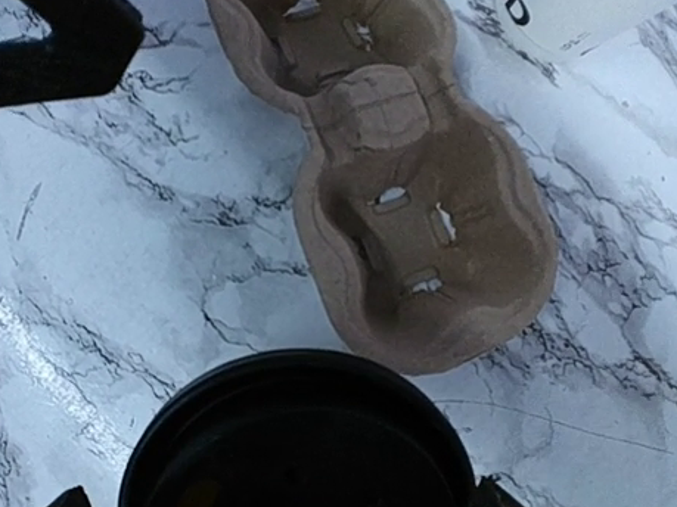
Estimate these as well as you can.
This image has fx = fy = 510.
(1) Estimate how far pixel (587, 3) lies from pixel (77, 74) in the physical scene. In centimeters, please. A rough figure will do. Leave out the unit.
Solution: 23
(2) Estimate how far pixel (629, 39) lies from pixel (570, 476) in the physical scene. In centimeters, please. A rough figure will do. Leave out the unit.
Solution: 28
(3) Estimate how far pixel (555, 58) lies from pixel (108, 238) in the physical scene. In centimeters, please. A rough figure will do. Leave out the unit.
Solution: 26
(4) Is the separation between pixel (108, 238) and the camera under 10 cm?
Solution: No
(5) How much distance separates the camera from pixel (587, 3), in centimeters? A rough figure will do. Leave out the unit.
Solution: 20
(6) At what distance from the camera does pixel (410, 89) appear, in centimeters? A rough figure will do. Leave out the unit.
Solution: 20
